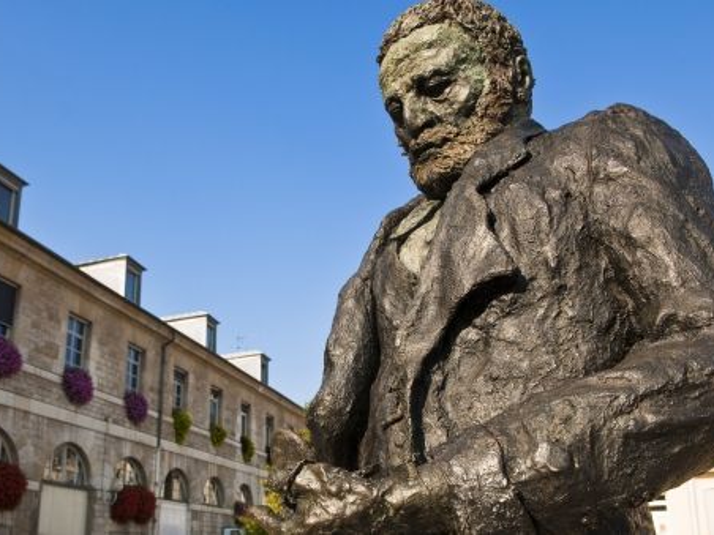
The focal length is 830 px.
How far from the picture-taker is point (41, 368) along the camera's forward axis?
2041 cm

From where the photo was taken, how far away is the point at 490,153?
204cm

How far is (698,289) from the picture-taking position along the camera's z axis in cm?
161

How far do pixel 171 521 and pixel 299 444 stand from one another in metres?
26.8

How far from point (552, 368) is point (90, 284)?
22.5 metres

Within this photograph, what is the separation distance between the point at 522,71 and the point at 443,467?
1285 mm

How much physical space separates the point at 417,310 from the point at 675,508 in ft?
128

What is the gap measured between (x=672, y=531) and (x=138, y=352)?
24.6 meters

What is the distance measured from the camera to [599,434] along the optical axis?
4.73ft

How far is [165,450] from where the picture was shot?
2683cm

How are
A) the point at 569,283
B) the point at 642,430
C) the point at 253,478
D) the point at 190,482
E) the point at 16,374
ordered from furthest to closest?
the point at 253,478
the point at 190,482
the point at 16,374
the point at 569,283
the point at 642,430

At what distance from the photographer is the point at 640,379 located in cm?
148

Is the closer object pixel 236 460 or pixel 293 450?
pixel 293 450

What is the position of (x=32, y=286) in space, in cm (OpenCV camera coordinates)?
(-822, 48, 2042)

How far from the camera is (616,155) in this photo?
6.00 ft

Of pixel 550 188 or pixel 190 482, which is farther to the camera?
pixel 190 482

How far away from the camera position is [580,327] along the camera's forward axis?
1.79 meters

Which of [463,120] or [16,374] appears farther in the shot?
[16,374]

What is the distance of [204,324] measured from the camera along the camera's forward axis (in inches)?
1371

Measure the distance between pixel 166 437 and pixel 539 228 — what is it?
26.8m

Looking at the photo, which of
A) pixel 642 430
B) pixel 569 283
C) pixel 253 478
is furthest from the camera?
pixel 253 478

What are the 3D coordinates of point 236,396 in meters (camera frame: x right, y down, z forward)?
(-4.99, 5.35, 33.98)

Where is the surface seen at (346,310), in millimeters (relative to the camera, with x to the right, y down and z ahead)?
(-30, 121, 2361)
